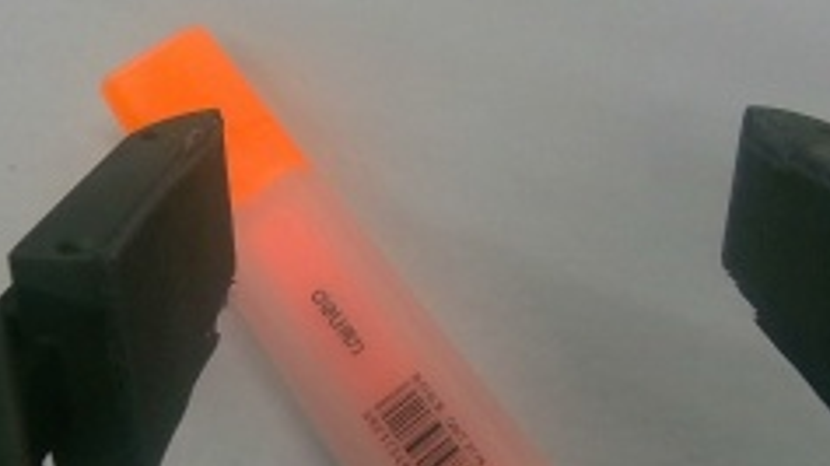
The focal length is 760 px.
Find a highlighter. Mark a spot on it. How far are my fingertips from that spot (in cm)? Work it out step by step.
Where the fingertips would meet: pixel (486, 208), depth ≈ 11.2 cm
Highlighter: pixel (386, 359), depth ≈ 11.6 cm
Forward = object depth − fingertip depth = 11.6 − 11.2 = 0.4 cm
Right of the fingertips ≈ -1.5 cm
Down from the fingertips ≈ 2.3 cm
Total distance = √(forward² + right² + down²) = √(0.4² + (-1.5)² + 2.3²) = 2.8 cm
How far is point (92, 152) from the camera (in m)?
0.154
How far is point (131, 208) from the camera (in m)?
0.074
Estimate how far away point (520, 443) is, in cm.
12.4
